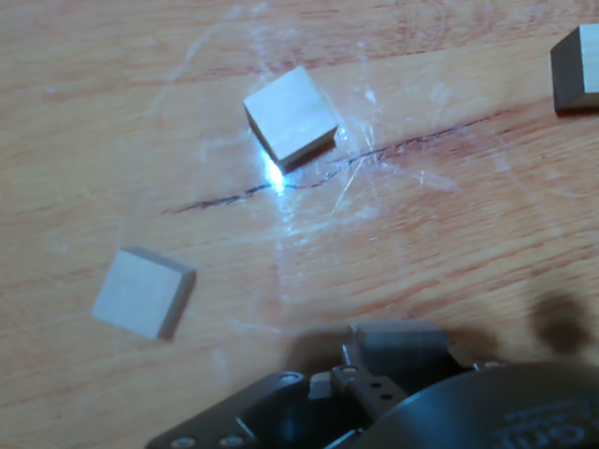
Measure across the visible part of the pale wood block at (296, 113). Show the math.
Real size: about 3.1 cm
Edge pixels: (259, 138), (322, 98)
Apparent size = sqrt((322 - 259)^2 + (138 - 98)^2) = 75 px
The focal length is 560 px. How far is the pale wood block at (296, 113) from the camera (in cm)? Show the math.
Depth = focal length * real size / apparent size = 560 * 3.1 / 75 = 23.1 cm
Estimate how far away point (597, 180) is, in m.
0.266
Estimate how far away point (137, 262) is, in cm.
23.5
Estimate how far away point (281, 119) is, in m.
0.236
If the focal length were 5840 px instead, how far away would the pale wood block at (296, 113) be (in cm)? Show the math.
Depth = focal length * real size / apparent size = 5840 * 3.1 / 75 = 241.4 cm
